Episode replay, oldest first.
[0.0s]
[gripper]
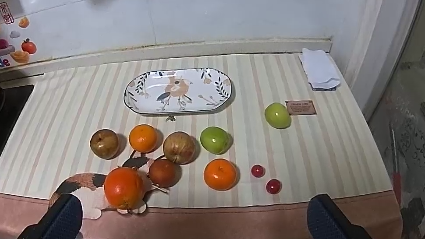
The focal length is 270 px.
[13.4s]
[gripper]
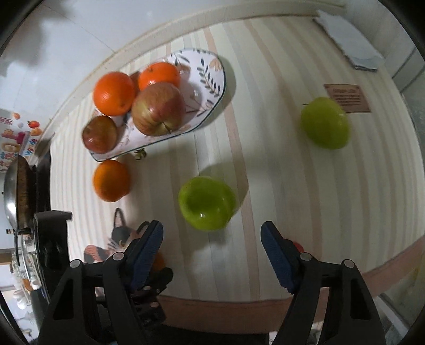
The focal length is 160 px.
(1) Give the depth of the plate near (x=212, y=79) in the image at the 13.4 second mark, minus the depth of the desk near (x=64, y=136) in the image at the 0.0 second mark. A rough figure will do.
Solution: -45 centimeters
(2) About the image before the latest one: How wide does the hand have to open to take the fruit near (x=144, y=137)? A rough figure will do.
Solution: About 6 centimeters
